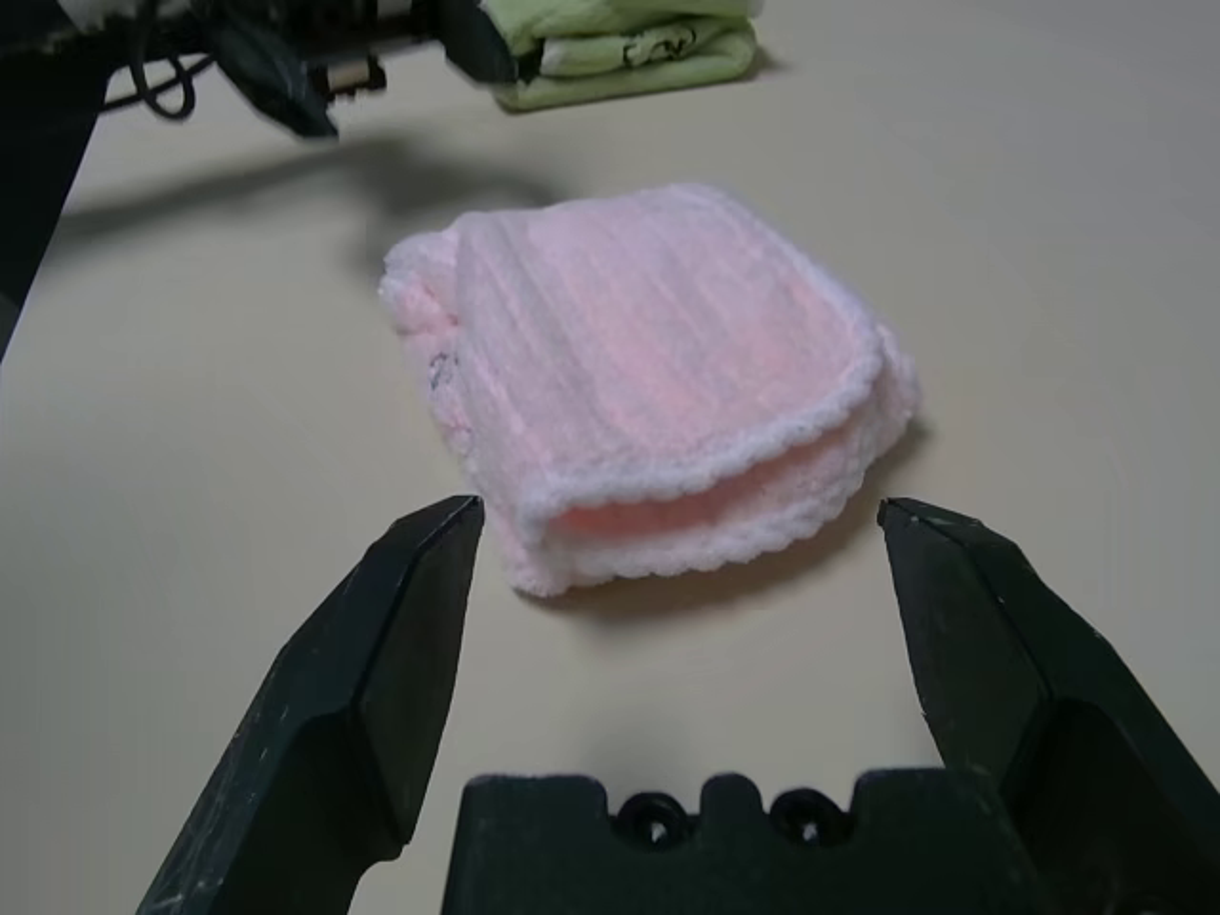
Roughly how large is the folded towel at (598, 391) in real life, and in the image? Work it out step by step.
Real size ≈ 13.0 cm
Endpoints: (453, 455), (841, 286)
Apparent size = √((841 − 453)² + (455 − 286)²) = 423 px
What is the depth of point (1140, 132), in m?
0.373
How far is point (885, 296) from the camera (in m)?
0.286
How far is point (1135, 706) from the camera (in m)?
0.075
